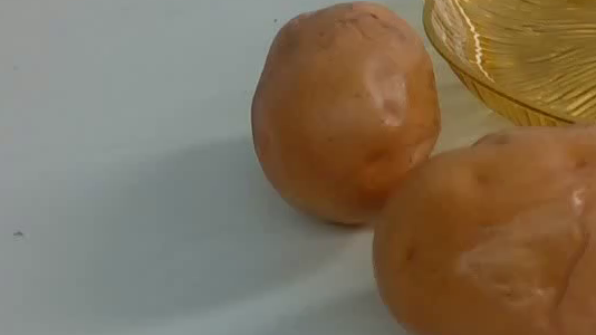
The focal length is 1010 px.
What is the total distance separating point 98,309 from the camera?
33.8 centimetres

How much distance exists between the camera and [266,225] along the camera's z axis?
0.364 m

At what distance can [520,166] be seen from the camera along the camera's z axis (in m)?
0.266

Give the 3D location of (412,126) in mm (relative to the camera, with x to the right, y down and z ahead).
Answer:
(35, -12, 311)

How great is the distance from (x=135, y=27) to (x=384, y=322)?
0.241 metres

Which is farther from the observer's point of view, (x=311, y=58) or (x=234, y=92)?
(x=234, y=92)

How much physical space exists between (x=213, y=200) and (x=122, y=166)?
4.7 centimetres

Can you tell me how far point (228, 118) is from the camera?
426 mm

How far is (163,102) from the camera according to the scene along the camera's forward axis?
44.1 centimetres

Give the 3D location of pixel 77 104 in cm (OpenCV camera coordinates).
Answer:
(-9.5, -2.7, 44.7)

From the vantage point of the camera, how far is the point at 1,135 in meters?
0.433

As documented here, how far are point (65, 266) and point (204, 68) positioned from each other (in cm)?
13.6

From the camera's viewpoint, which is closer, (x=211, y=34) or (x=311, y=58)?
(x=311, y=58)

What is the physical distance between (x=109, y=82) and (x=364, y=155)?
187 millimetres

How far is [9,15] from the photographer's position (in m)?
0.525

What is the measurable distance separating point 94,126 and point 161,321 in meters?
0.128

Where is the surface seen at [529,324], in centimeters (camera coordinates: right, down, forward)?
(6.1, 4.1, 25.8)

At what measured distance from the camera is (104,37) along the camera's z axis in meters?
0.494

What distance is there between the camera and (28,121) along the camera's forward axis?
441 millimetres

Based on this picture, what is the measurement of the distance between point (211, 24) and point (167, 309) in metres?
0.199
